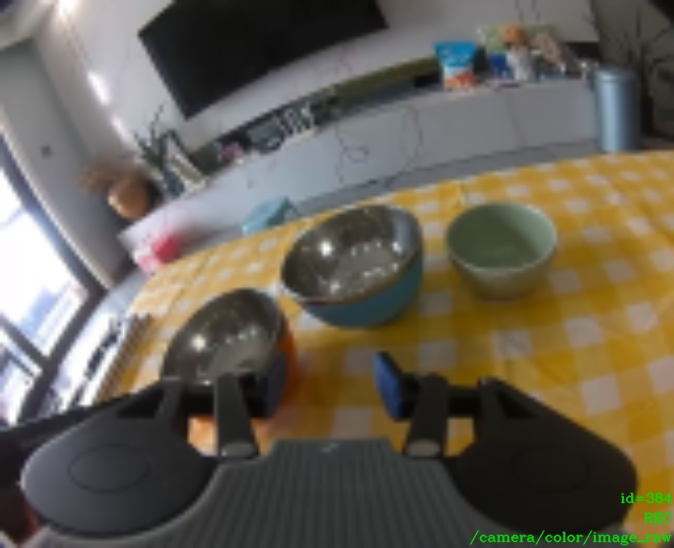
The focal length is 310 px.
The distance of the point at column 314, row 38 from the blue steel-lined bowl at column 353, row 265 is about 139.5 centimetres.
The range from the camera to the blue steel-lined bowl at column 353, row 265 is 29.1 centimetres.
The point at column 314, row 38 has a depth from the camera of 112.8 centimetres.
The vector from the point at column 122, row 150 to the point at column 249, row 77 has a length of 115.7 centimetres.
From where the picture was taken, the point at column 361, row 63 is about 126.4 centimetres away.
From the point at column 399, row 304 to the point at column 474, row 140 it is 130.1 centimetres.
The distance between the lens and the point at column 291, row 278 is 27.5 centimetres.
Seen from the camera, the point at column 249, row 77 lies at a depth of 129.6 centimetres.
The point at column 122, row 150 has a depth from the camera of 172.0 centimetres.
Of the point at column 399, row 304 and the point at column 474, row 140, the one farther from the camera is the point at column 474, row 140.
